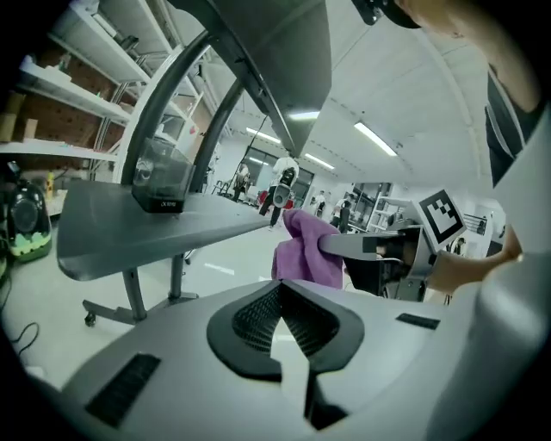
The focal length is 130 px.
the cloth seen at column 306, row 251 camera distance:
18 cm.
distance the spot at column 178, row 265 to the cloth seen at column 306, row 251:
52 cm.
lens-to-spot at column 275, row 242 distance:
214 cm.
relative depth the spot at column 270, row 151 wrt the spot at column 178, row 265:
499 cm.
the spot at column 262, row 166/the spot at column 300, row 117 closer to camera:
The spot at column 300, row 117.
